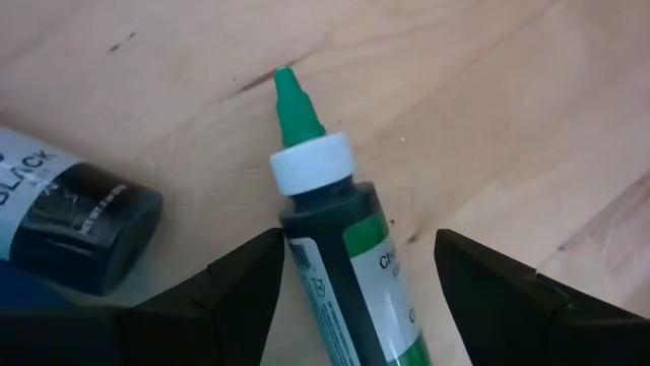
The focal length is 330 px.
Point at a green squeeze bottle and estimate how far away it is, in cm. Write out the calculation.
Pixel: (341, 245)
Opposite edges: (288, 240), (381, 207)
Apparent size = sqrt((381 - 288)**2 + (240 - 207)**2) = 99 px
Physical size ~ 3.1 cm
Distance from the camera = focal length * physical size / apparent size = 330 * 3.1 / 99 = 10.3 cm
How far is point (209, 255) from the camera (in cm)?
12.7
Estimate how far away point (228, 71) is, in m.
0.124
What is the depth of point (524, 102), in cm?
15.1
